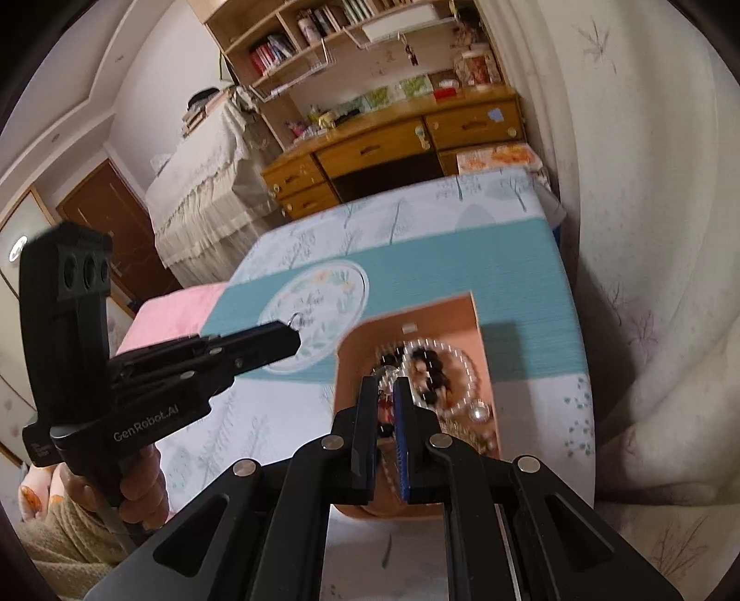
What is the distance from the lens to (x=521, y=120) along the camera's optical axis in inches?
28.33

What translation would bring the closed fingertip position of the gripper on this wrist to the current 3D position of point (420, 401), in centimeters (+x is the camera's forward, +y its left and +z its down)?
(9.4, -2.9, 3.3)

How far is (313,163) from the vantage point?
3.629 ft

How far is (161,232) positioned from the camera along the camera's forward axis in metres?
1.794

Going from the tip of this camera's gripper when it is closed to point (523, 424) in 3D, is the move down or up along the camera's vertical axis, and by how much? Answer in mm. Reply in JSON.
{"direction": "down", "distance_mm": 51}

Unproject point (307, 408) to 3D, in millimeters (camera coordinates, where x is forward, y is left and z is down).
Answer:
(300, 85, 103)

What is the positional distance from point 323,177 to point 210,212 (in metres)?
0.787

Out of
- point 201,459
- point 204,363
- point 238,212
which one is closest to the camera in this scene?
point 204,363

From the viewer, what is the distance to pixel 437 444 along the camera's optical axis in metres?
0.080

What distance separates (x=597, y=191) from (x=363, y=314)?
13.80 inches

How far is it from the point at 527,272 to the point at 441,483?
0.288 metres

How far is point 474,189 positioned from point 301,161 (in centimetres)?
98.2

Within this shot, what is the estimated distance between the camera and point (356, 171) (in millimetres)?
1108

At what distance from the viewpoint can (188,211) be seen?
148.7cm

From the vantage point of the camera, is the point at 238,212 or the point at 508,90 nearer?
the point at 508,90

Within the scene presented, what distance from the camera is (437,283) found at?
33.9 centimetres

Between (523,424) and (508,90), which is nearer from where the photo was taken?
(523,424)

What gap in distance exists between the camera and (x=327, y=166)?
3.642 feet

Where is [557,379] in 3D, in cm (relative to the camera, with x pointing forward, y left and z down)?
(20.9, -15.2, 5.4)

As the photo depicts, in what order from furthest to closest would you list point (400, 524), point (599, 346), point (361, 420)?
point (599, 346) > point (400, 524) > point (361, 420)

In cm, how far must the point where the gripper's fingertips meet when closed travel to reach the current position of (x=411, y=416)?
3.4

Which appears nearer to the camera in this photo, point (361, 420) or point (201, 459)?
point (361, 420)

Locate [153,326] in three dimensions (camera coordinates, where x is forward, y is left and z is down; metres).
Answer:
(1.151, 1.233, 0.049)

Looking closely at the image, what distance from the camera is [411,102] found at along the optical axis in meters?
1.000

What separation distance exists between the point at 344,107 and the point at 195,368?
1.732 meters

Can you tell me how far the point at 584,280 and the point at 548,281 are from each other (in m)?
0.194

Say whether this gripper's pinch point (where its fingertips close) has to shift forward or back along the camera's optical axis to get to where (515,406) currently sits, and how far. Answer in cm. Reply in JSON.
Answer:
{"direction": "forward", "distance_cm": 8.4}
